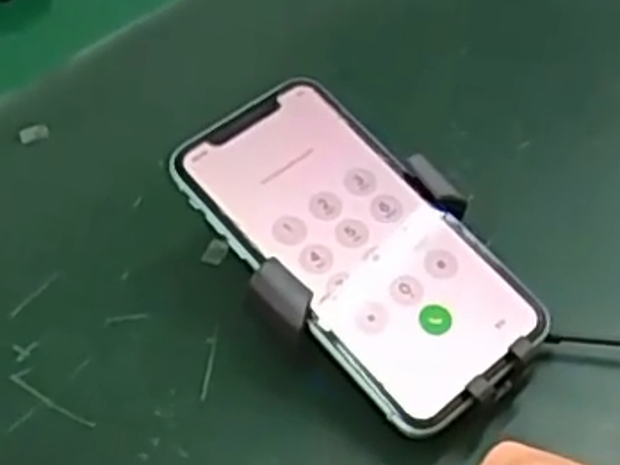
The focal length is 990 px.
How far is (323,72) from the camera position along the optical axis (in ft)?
1.686

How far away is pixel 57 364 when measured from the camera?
1.279 ft

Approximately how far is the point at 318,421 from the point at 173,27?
244 millimetres

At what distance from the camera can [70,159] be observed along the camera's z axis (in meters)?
0.469

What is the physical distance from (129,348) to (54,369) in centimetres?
2.9

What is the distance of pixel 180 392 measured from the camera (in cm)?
38.2

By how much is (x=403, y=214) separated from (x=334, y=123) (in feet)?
0.161

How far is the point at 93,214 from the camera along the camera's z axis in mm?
441

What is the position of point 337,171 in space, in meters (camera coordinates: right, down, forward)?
(0.011, -0.024, 0.394)

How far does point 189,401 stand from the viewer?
1.244 feet

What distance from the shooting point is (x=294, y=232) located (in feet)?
1.248

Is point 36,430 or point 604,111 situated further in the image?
point 604,111

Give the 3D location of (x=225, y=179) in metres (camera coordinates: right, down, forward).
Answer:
(-0.032, -0.021, 0.388)

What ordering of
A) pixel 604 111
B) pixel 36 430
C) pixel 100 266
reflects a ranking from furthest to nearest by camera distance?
pixel 604 111 → pixel 100 266 → pixel 36 430

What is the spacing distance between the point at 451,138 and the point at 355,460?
7.12 inches

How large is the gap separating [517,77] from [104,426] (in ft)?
0.867

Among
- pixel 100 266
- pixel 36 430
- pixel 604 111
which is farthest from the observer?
pixel 604 111

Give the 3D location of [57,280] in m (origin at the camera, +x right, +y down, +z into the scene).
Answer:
(-0.102, 0.020, 0.413)

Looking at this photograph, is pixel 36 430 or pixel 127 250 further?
pixel 127 250

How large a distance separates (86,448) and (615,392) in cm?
20.0

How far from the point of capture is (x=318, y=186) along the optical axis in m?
0.390

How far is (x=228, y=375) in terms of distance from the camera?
387mm
